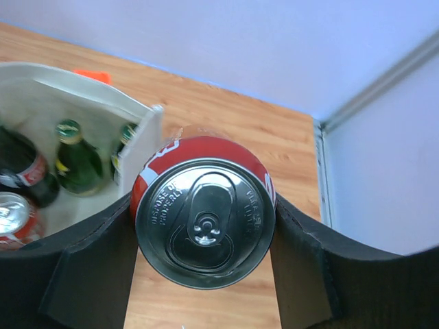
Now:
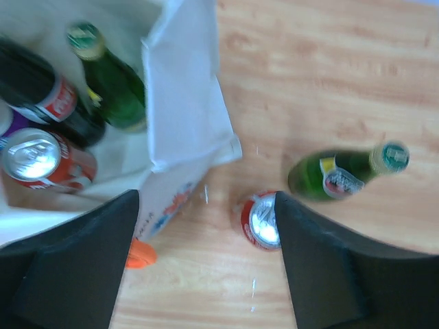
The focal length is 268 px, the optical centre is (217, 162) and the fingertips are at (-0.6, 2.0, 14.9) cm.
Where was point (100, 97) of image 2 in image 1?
[68, 169]
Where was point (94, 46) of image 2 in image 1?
[75, 135]
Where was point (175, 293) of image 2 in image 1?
out of view
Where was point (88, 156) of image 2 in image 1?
[42, 216]
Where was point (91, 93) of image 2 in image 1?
[60, 165]
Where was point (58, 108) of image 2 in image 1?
[33, 176]
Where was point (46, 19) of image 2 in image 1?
[35, 112]
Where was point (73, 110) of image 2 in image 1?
[42, 177]
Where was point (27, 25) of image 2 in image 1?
[19, 115]
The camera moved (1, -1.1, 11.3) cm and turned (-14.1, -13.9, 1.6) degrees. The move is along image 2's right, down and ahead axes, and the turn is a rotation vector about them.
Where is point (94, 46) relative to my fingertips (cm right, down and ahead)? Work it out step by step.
Same point in image 1: (75, 135)
Lens distortion: small
With the camera's turn undone = (75, 135) rotated by (14.1, 13.9, -1.6) degrees = (144, 74)
Shift in x = 144 - 94 = 50 px
Pixels from centre = 144 - 217 = -73 px
Depth = (focal length * move right - pixels from centre * move ahead) / shift = (268 * 1 - (-73) * 11.3) / 50 = (268 - (-824.9)) / 50 = 1092.9 / 50 = 21.9 cm
Right of the camera ~ -10.2 cm
Down from the camera ~ -9.6 cm
From the fingertips = (right, down, depth) - fingertips = (-10.2, -9.6, 21.9) - (-0.6, 2.0, 14.9) = (-9.6, -11.6, 7.0) cm
Between the fingers? no
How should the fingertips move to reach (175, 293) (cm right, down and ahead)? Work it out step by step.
Same point in image 1: out of view, so can't triangulate
Depth ~ 36.1 cm
Right of the camera ~ -5.8 cm
Down from the camera ~ 17.7 cm
From the fingertips = (right, down, depth) - fingertips = (-5.8, 17.7, 36.1) - (-0.6, 2.0, 14.9) = (-5.2, 15.7, 21.2) cm
Between the fingers? no
